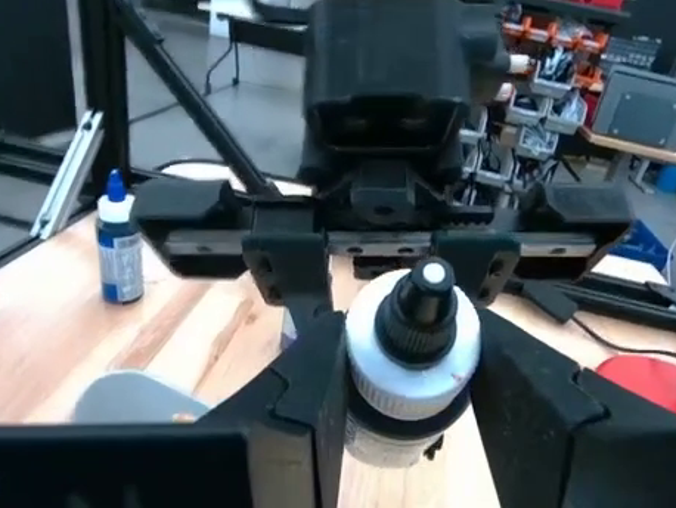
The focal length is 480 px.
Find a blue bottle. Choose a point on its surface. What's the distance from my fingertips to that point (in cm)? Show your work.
Where the fingertips would meet: pixel (406, 327), depth: about 10.9 cm
Blue bottle: pixel (117, 234), depth: about 38.1 cm
Forward = object depth - fingertip depth = 38.1 - 10.9 = 27.2 cm
Right of the fingertips: about -20.7 cm
Down from the fingertips: about -2.9 cm
Distance = sqrt(forward^2 + right^2 + down^2) = sqrt(27.2^2 + (-20.7)^2 + (-2.9)^2) = 34.3 cm
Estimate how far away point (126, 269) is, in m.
0.398
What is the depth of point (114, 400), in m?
0.244
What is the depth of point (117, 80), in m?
0.522
